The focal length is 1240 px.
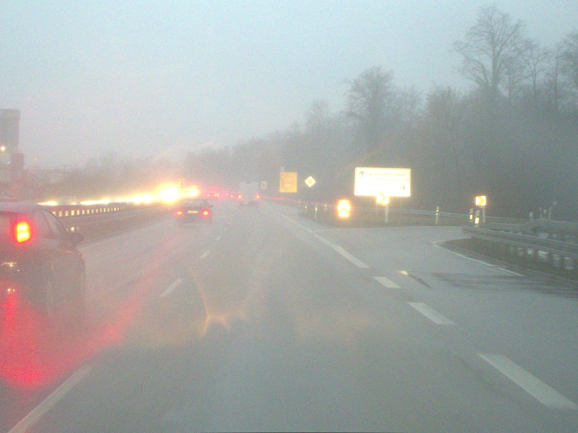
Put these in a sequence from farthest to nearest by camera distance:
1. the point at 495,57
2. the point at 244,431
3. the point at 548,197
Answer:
the point at 548,197 → the point at 495,57 → the point at 244,431

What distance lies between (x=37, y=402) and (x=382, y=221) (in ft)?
179

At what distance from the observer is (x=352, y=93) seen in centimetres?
6685

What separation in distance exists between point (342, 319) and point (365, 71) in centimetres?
1341

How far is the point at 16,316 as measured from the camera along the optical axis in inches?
498

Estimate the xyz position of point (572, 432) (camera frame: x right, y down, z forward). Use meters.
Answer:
(1.83, 1.39, 7.98)

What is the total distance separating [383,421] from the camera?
849cm

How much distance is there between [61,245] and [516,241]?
60604 millimetres

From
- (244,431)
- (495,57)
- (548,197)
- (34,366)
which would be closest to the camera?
(244,431)

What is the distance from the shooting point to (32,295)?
12709 mm

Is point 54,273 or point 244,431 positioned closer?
point 244,431

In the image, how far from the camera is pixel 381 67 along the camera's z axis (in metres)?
66.5

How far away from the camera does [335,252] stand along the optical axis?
60.4m

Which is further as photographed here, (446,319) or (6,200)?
(446,319)

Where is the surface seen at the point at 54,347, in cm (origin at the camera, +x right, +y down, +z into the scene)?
(-239, 133, 1263)

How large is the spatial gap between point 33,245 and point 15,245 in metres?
0.20

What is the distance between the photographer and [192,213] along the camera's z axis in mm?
57519

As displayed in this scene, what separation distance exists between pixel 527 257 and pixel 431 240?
7652 mm

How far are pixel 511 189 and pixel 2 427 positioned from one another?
6511 centimetres

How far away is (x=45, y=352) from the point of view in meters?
12.6

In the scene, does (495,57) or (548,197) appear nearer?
(495,57)

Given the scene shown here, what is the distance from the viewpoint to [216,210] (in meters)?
57.4

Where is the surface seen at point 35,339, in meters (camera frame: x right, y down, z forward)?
(-2.55, 1.23, 12.50)
